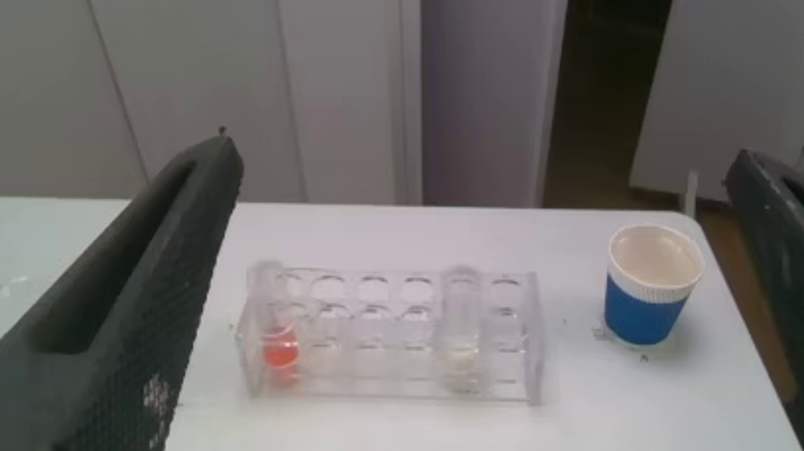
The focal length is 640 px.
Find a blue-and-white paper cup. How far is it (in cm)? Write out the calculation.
Location: (657, 260)
Endpoints: (649, 342), (658, 227)
Span in pixels = √((658 − 649)² + (342 − 227)²) = 115 px
True span ≈ 10.0 cm
Depth = focal length × true span / span in pixels = 640 × 10.0 / 115 = 55.7 cm
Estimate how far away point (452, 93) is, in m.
1.412
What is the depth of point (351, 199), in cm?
141.4
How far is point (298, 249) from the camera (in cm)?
65.7
